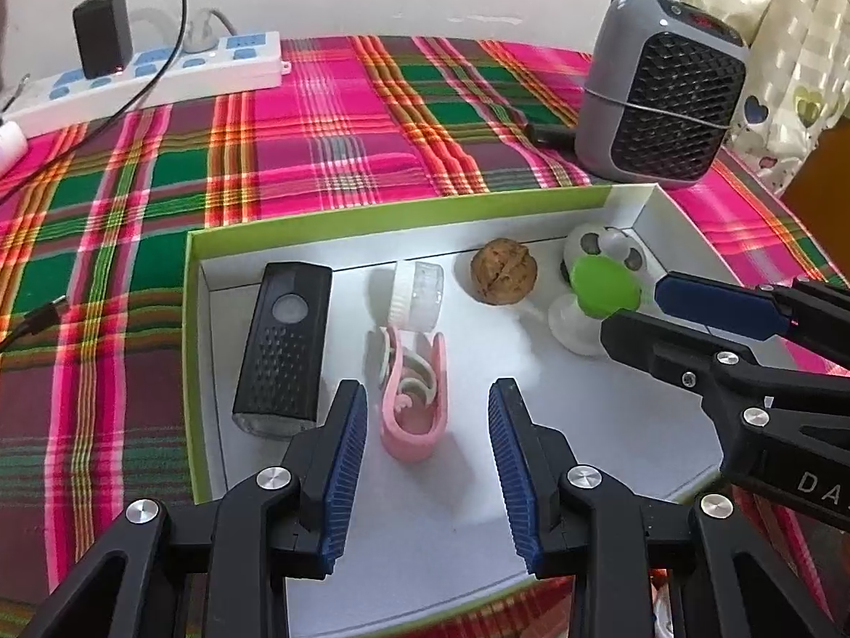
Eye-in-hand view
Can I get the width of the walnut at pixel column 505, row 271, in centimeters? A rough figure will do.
3 cm
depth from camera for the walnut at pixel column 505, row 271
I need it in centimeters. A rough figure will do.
18 cm
